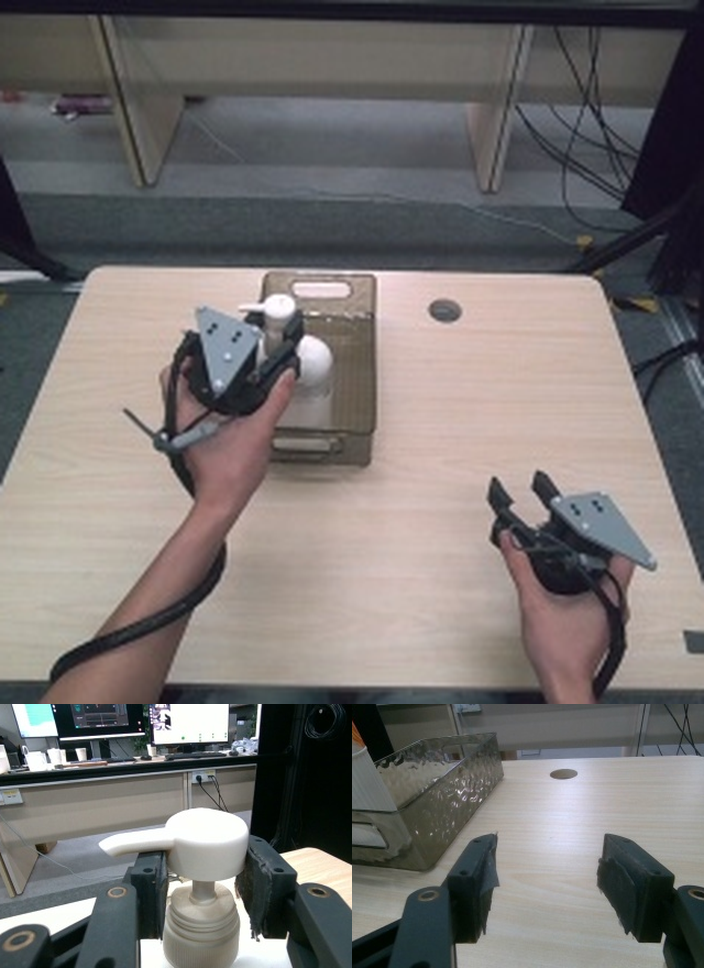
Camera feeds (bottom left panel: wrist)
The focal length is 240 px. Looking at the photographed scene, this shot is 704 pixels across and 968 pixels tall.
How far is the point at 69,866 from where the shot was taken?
1.950 meters

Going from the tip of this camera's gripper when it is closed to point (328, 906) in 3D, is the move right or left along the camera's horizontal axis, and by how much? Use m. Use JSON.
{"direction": "right", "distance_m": 0.027}

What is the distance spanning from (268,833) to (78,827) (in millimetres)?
1242

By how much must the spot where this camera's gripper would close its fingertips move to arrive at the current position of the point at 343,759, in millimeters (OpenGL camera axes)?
(792, 374, -997)

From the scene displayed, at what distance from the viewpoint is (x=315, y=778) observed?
127.3 centimetres

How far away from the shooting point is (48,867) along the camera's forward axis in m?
1.950

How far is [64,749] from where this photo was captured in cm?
184.8

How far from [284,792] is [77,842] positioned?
1922mm

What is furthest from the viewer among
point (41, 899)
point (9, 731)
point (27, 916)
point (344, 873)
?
point (9, 731)

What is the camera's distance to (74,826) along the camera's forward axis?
1.560m

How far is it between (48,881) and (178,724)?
1.513m

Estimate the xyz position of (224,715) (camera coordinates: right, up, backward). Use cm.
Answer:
(38.4, 94.4, -185.2)

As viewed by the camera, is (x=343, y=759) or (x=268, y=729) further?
(x=268, y=729)

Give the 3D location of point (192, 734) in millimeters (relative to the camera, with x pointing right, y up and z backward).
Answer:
(126, 795, -1860)

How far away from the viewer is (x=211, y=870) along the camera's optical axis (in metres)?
0.084

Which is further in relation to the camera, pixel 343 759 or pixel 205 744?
pixel 205 744

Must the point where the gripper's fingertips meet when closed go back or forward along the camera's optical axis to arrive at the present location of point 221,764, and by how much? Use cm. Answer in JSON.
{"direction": "forward", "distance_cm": 107.8}

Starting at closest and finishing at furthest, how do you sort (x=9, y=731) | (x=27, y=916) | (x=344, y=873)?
(x=27, y=916), (x=344, y=873), (x=9, y=731)

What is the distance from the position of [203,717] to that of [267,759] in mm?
804

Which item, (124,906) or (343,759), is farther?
(343,759)

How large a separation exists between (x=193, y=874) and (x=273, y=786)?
1.456m

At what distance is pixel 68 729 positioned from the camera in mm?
1708

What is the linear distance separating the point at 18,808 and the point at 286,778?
1.564m

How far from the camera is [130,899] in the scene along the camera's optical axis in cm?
6.7

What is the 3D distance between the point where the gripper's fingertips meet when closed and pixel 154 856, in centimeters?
3.4

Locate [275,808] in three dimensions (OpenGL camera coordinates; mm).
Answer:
(617, 173, -1456)

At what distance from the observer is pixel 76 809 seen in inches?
59.84
